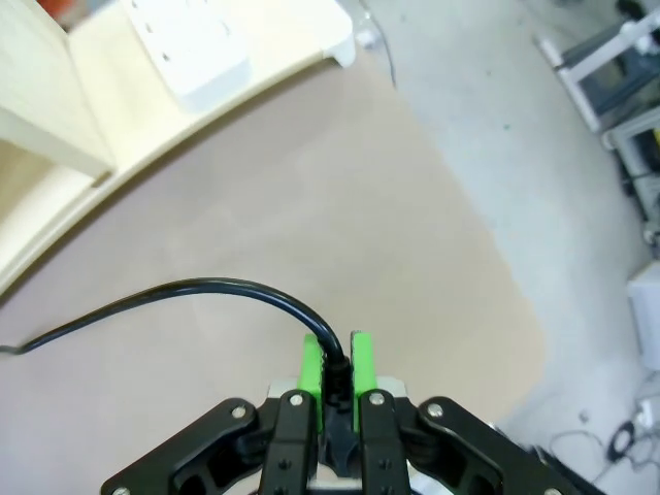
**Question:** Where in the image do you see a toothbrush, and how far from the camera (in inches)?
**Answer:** I don't see a toothbrush.

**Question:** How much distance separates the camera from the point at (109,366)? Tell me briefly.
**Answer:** From the viewpoint of this photo, the point at (109,366) is 12.8 inches away.

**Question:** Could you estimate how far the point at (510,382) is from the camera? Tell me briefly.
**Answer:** The point at (510,382) has a depth from the camera of 14.0 inches.

